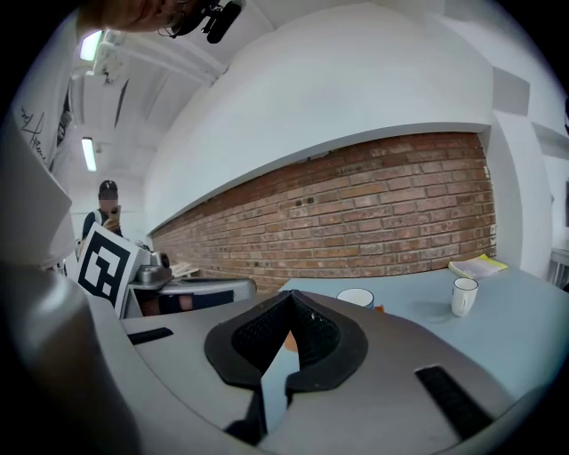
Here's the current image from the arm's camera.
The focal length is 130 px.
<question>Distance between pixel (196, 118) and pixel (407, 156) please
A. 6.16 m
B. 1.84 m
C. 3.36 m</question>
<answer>B</answer>
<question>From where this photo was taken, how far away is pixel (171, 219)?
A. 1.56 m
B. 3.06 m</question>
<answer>A</answer>
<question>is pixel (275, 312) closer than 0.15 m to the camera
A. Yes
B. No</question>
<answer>A</answer>
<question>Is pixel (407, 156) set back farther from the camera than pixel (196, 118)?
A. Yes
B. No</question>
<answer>B</answer>
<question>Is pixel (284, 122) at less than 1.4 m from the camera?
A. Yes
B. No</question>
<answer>A</answer>
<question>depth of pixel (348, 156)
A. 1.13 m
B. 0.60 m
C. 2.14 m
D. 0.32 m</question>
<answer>B</answer>
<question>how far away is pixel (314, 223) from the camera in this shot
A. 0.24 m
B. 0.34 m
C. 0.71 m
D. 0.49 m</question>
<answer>C</answer>
